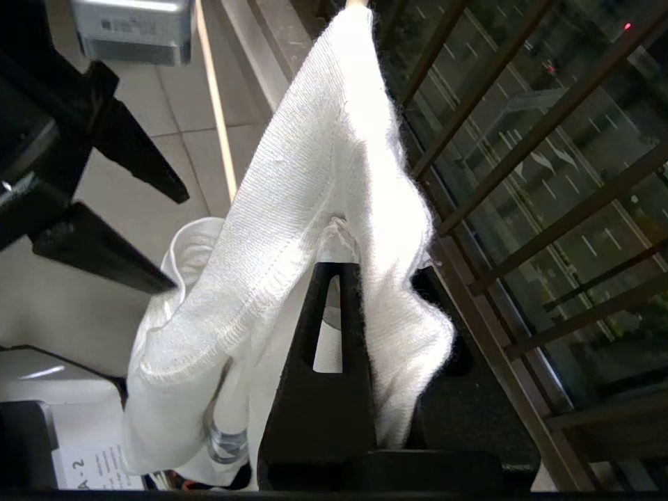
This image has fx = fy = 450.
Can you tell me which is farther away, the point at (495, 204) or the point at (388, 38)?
The point at (388, 38)

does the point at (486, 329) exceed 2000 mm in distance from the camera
No

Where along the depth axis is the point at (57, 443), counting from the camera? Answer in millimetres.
Roughly 604 mm

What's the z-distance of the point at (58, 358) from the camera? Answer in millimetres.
Roughly 667 mm

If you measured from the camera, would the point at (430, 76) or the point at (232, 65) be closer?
The point at (430, 76)

